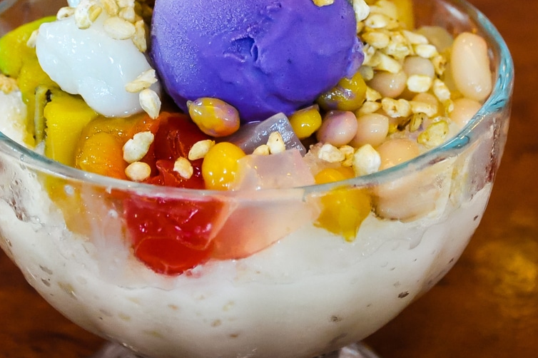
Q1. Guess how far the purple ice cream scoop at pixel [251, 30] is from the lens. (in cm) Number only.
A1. 27.4

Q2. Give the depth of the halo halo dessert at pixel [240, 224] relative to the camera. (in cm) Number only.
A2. 24.3

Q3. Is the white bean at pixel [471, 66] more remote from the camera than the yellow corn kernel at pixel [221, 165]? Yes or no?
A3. yes

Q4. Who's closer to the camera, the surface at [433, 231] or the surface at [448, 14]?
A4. surface at [433, 231]

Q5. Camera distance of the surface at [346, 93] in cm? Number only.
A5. 28.1

